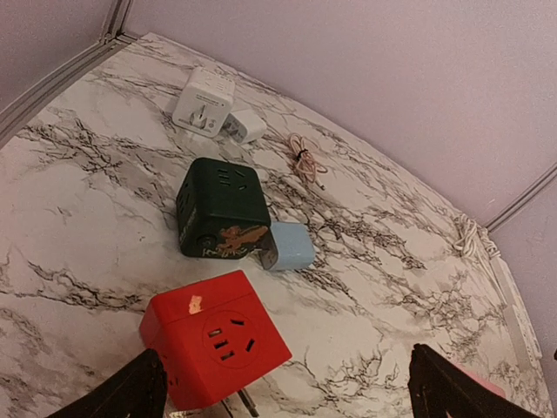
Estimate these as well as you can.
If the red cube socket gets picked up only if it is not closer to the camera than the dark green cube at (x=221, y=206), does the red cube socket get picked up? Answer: no
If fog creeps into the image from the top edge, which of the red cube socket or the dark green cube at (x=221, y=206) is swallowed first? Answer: the dark green cube
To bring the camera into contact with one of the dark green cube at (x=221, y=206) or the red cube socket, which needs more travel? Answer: the dark green cube
